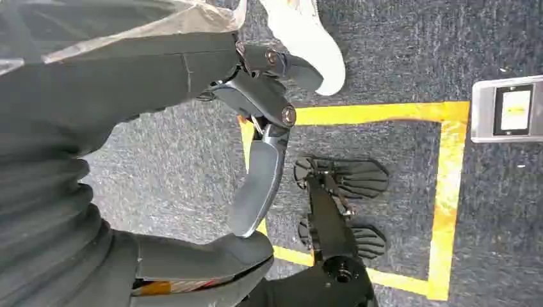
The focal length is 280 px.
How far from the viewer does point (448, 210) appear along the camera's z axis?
0.585 metres

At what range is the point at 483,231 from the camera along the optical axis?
0.568m

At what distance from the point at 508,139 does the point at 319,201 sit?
1.210ft

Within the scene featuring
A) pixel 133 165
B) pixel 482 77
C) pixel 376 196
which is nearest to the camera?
pixel 482 77

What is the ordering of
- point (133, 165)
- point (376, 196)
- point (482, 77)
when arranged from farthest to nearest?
point (133, 165) → point (376, 196) → point (482, 77)

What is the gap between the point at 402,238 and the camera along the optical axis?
25.61 inches

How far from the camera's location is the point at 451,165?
1.827ft

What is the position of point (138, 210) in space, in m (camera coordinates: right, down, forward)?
(-0.574, 0.230, 1.138)

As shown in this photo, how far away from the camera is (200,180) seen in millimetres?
914

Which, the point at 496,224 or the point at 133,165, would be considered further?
the point at 133,165

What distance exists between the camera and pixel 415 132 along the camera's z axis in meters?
0.567

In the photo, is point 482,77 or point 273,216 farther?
point 273,216

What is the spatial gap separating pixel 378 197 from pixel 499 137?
261mm

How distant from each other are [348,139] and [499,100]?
0.935 ft

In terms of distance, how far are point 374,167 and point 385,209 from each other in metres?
0.110

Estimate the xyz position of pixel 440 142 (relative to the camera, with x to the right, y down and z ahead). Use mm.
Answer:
(333, -26, 553)

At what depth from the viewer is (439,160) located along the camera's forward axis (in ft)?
1.847

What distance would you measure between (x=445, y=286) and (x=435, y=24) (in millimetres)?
577

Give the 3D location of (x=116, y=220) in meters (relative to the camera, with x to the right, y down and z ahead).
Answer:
(-0.735, 0.301, 1.249)

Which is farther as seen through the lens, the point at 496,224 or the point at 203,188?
the point at 203,188

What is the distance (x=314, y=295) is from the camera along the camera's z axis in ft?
0.974

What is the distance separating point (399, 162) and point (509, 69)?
0.249 m

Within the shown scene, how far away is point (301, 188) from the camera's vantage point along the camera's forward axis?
0.717 m
